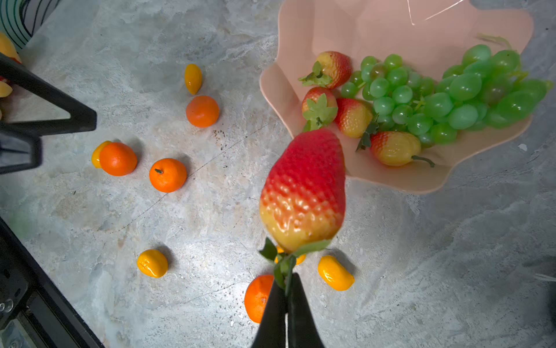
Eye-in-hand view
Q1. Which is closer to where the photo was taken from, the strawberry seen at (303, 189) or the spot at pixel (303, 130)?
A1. The strawberry seen at (303, 189).

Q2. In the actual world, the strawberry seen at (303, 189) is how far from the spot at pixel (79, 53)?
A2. 50.3 cm.

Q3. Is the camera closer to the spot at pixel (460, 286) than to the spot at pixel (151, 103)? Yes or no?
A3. Yes.

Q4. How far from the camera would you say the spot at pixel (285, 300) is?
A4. 7.5 cm.

